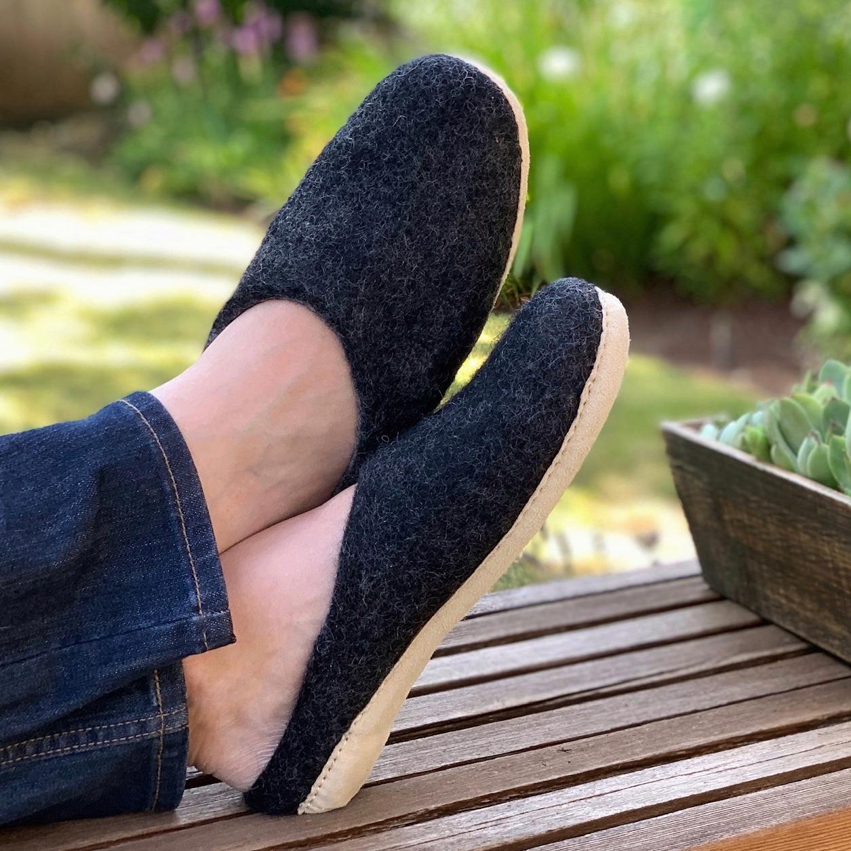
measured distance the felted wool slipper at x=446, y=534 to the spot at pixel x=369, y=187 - 16 cm
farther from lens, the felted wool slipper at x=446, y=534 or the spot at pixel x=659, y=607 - The spot at pixel x=659, y=607
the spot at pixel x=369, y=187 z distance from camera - 73 cm
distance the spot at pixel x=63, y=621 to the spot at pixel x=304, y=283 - 18 cm
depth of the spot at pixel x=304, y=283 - 73 cm
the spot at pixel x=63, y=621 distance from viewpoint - 64 cm
